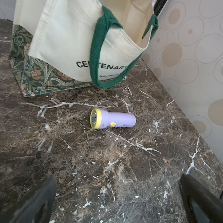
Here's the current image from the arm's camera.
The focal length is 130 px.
[request] What two moves in the plane normal to the approach direction would put the TCP in line with the cream tote bag @ column 66, row 38? Report lengths in mm. A rough figure will do. Format: JSON Count left and up as positive.
[reply] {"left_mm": 83, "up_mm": 95}
[request] Guess how far the cream tote bag @ column 66, row 38 is from the lens. Report lengths in mm. A rough figure will do. Format: JSON
[reply] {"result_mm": 205}
